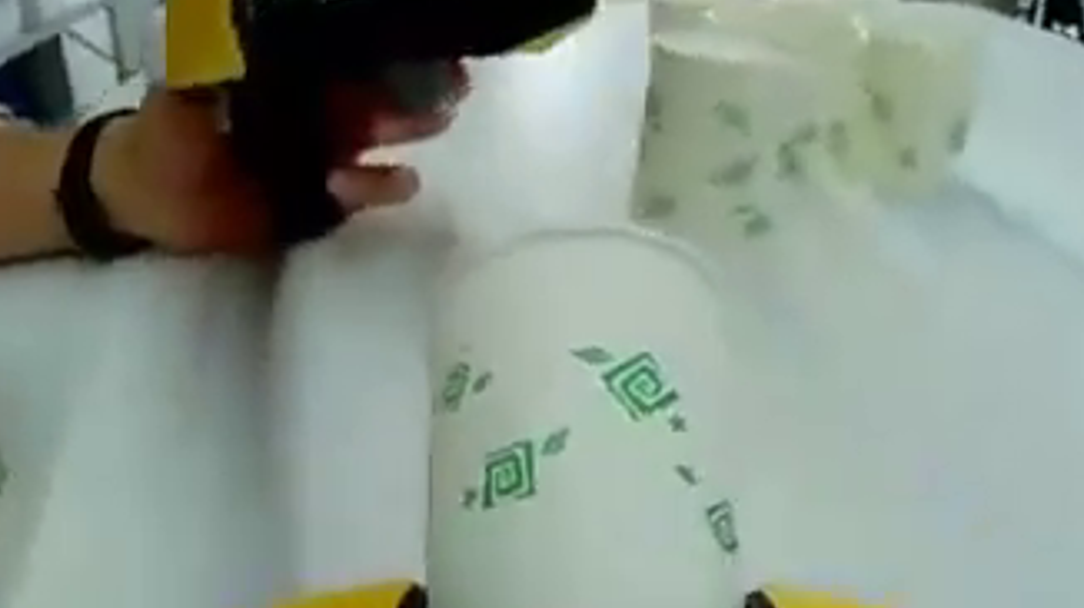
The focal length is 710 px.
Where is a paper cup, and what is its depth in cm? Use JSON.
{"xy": [580, 483], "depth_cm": 10.5}
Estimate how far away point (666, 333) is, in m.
0.128
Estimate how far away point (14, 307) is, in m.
0.266
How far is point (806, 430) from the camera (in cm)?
19.6
